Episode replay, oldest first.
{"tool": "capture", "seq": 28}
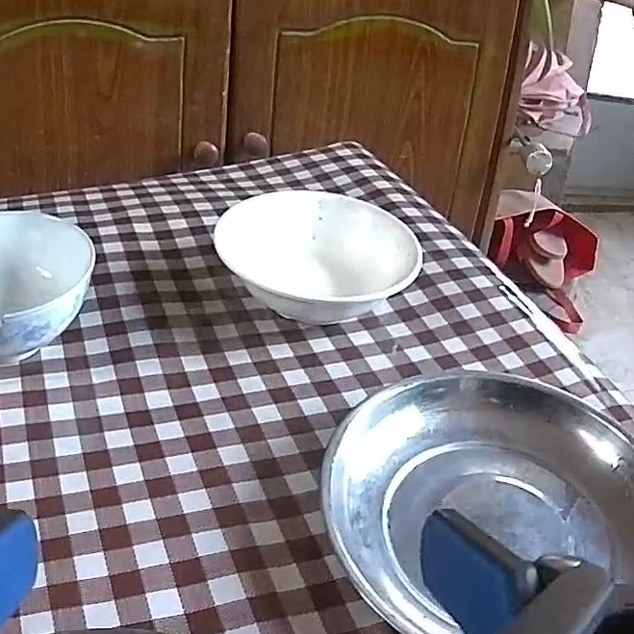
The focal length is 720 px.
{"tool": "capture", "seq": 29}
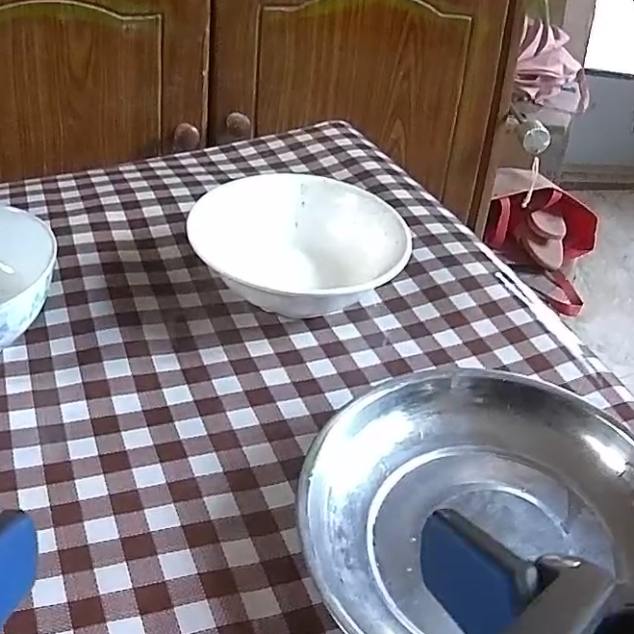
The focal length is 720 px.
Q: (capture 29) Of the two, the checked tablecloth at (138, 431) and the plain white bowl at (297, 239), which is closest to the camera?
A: checked tablecloth
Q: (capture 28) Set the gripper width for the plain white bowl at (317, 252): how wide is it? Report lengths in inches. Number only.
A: 5.8
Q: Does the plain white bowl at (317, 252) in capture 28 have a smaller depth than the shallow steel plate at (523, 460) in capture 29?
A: No
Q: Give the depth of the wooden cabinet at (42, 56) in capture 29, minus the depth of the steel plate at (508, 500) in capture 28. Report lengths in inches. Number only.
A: 11.5
